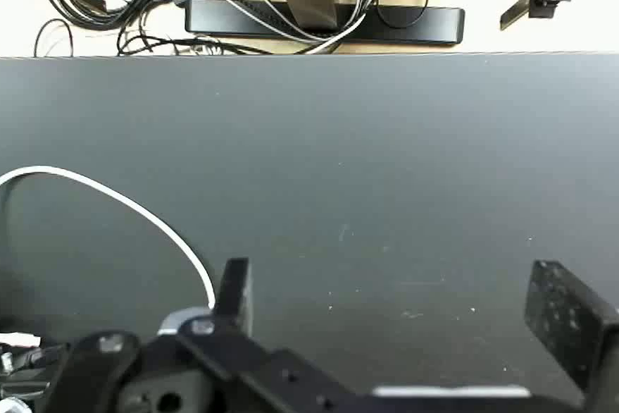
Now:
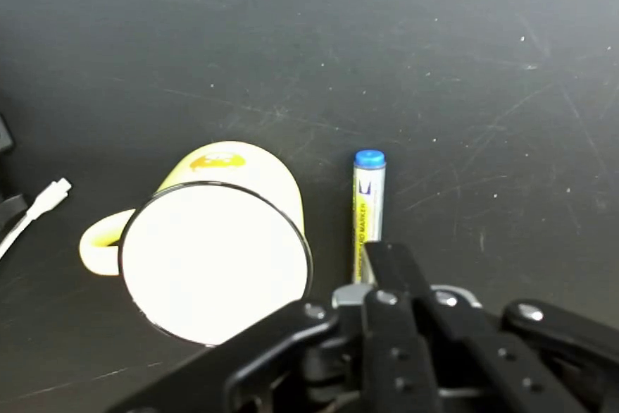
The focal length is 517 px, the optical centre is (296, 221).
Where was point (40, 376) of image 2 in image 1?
out of view
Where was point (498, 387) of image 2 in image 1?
on the gripper
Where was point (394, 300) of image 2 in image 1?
on the gripper
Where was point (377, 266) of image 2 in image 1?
on the gripper
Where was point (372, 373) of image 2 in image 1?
on the gripper
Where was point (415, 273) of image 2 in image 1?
on the gripper
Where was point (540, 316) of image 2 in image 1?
on the gripper
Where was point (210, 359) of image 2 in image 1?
on the gripper
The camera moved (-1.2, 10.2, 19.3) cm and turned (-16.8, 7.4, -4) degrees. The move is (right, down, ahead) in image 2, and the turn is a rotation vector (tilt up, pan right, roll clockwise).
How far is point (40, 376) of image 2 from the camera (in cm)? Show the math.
Same point in image 1: out of view, so can't triangulate
Estimated depth ≈ 40.0 cm
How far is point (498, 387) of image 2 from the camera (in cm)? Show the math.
Same point in image 1: it moves with the camera, so can't triangulate
Estimated depth ≈ 9.0 cm
